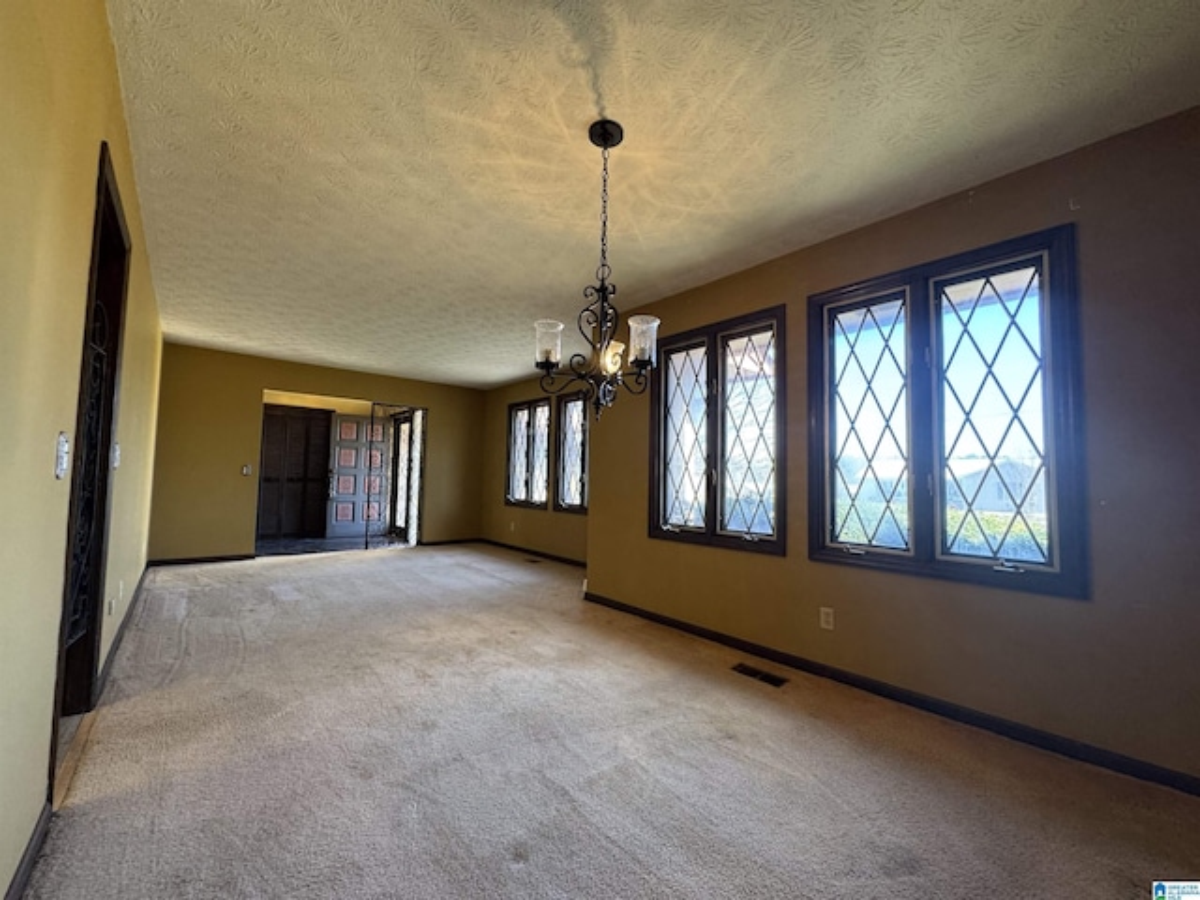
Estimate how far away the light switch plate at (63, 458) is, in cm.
161.4
